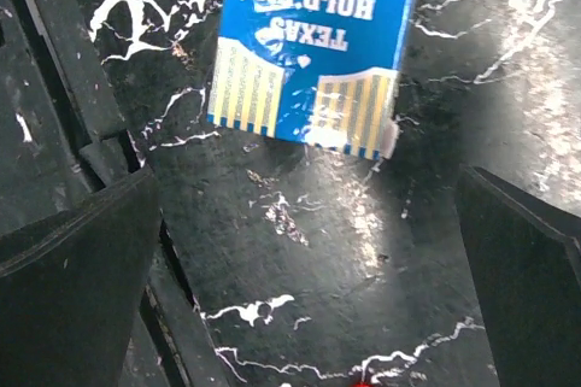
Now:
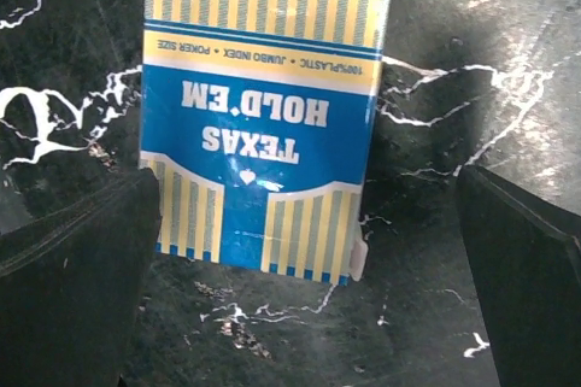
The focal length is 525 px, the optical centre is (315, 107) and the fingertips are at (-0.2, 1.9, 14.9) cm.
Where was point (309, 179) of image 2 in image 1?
[354, 64]
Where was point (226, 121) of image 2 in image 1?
[290, 13]
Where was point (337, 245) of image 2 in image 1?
[373, 123]
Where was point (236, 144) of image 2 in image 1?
[297, 33]
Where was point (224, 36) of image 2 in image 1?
out of view
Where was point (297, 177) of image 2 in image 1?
[344, 63]
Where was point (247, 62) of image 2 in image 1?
out of view
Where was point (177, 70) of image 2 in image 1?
out of view
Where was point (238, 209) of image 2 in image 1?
[293, 89]
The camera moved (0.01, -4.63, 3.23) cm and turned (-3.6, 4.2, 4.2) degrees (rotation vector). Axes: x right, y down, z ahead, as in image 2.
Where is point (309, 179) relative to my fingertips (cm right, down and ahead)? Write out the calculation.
In image 1: (354, 64)
Lens distortion: small
With the camera's turn undone = (354, 64) rotated by (3.6, -4.2, -4.2) degrees = (311, 29)
Shift in y = 29 - 179 = -150 px
Pixels from centre = 29 - 107 = -78 px
Depth = (focal length * move down - pixels from centre * move ahead) / shift = (525 * (-4.63) - (-78) * 3.23) / (-150) = (-2430.75 - (-251.94)) / (-150) = -2178.81 / (-150) = 14.5 cm
Right of the camera = (x - centre x) * depth / focal length = (309 - 315) * 14.5 / 525 = -0.2 cm
Down from the camera = (y - centre y) * depth / focal length = (179 - 107) * 14.5 / 525 = 2.0 cm
Offset = (right, down, depth) - fingertips = (-0.2, 2.0, 14.5) - (-0.2, 1.9, 14.9) = (0.0, 0.1, -0.4) cm
Between the fingers? yes
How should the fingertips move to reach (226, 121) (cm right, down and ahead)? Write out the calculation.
In image 1: (290, 13)
Lens distortion: small
With the camera's turn undone = (290, 13) rotated by (3.6, -4.2, -4.2) degrees = (242, -19)
Shift in y = -19 - 121 = -140 px
Pixels from centre = -19 - 107 = -126 px
Depth = (focal length * move down - pixels from centre * move ahead) / shift = (525 * (-4.63) - (-126) * 3.23) / (-140) = (-2430.75 - (-406.98)) / (-140) = -2023.77 / (-140) = 14.5 cm
Right of the camera = (x - centre x) * depth / focal length = (226 - 315) * 14.5 / 525 = -2.5 cm
Down from the camera = (y - centre y) * depth / focal length = (121 - 107) * 14.5 / 525 = 0.4 cm
Offset = (right, down, depth) - fingertips = (-2.5, 0.4, 14.5) - (-0.2, 1.9, 14.9) = (-2.3, -1.5, -0.4) cm
Between the fingers? maybe
